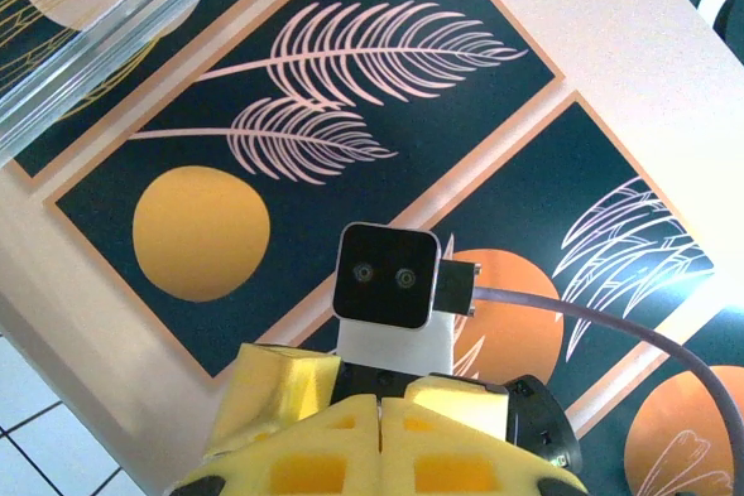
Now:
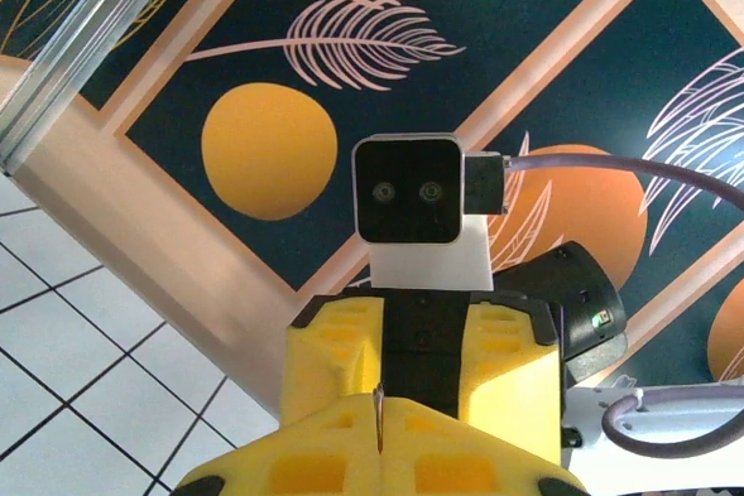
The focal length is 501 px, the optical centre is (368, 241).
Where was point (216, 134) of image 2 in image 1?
[150, 211]
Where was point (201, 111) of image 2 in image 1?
[137, 188]
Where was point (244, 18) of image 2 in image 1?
[192, 106]
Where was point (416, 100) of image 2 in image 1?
[349, 196]
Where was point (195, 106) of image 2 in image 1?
[131, 182]
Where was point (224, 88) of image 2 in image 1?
[163, 168]
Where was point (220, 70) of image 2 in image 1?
[162, 150]
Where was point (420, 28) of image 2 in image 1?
[357, 131]
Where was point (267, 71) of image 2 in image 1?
[208, 156]
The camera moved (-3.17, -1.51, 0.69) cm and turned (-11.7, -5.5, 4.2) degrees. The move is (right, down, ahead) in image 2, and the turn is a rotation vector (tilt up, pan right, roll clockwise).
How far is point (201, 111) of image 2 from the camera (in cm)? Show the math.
Same point in image 1: (137, 188)
Lens distortion: small
With the camera's turn undone = (137, 188) rotated by (11.7, 5.5, -4.2) degrees = (178, 101)
Parallax in x = 178 − 201 = -23 px
Pixels from centre = 178 − 368 = -190 px
Depth = (focal length × move right − pixels from centre × move ahead) / parallax = (501 × (-3.17) − (-190) × 0.69) / (-23) = (-1588.17 − (-131.1)) / (-23) = -1457.07 / (-23) = 63.4 cm
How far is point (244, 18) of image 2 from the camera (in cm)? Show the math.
Same point in image 1: (192, 106)
Lens distortion: small
With the camera's turn undone = (192, 106) rotated by (11.7, 5.5, -4.2) degrees = (220, 7)
Parallax in x = 220 − 244 = -24 px
Pixels from centre = 220 − 368 = -148 px
Depth = (focal length × move right − pixels from centre × move ahead) / parallax = (501 × (-3.17) − (-148) × 0.69) / (-24) = (-1588.17 − (-102.12)) / (-24) = -1486.05 / (-24) = 61.9 cm
